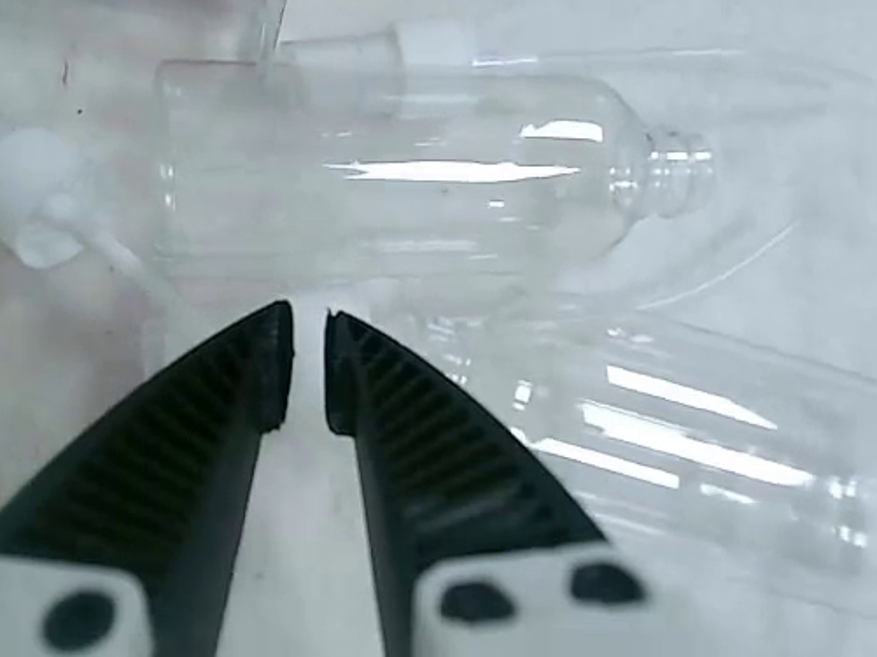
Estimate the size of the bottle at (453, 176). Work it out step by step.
Physical size ≈ 13.3 cm
Opposite edges: (159, 169), (710, 183)
Size in pixels = √((710 - 159)² + (183 - 169)²) = 551 px
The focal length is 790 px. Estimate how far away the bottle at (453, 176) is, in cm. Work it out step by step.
Depth = focal length · physical size / size in pixels = 790 · 13.3 / 551 = 19.1 cm
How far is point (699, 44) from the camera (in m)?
0.21
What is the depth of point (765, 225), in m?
0.19
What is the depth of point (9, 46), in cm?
18.3
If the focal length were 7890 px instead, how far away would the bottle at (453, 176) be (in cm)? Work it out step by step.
Depth = focal length · physical size / size in pixels = 7890 · 13.3 / 551 = 190.4 cm
